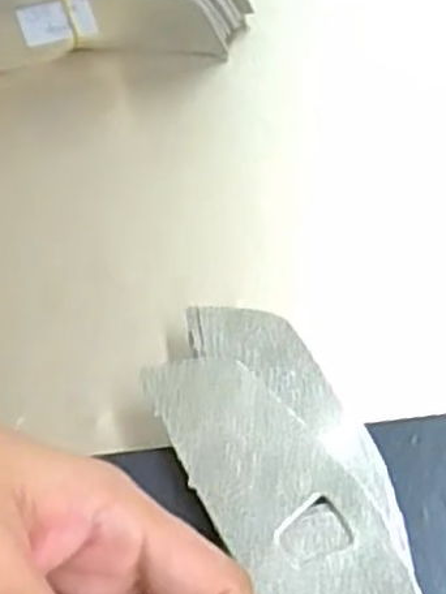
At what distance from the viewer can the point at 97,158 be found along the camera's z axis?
0.433 metres

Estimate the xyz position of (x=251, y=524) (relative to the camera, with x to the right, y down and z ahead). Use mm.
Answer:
(10, 77, 311)

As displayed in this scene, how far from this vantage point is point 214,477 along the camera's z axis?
0.320 metres

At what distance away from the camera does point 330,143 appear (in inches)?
17.67

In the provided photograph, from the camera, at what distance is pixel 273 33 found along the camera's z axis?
46.8 cm

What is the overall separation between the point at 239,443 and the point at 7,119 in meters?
0.214

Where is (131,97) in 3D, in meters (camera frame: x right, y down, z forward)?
(-0.046, -0.100, 0.445)

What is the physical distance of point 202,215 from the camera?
1.385 ft

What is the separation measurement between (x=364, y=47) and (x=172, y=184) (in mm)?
130

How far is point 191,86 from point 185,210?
0.229 ft

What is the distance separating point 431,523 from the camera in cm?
32.6

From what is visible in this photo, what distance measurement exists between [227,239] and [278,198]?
35 millimetres

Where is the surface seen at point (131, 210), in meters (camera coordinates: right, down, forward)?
(-0.043, -0.041, 0.424)

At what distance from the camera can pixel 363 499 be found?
0.313m

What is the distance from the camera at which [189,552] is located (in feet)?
0.743

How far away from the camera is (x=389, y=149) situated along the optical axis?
446 mm
